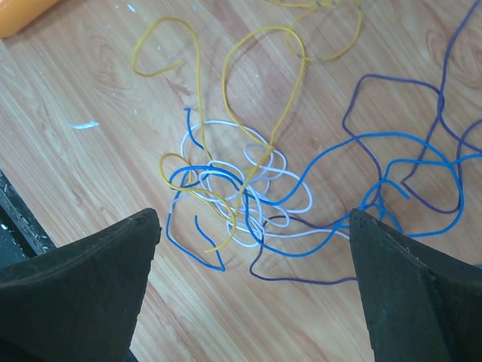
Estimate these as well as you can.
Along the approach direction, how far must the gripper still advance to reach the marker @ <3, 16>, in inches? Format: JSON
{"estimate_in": 7.0}
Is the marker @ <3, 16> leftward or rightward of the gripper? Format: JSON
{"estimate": "left"}
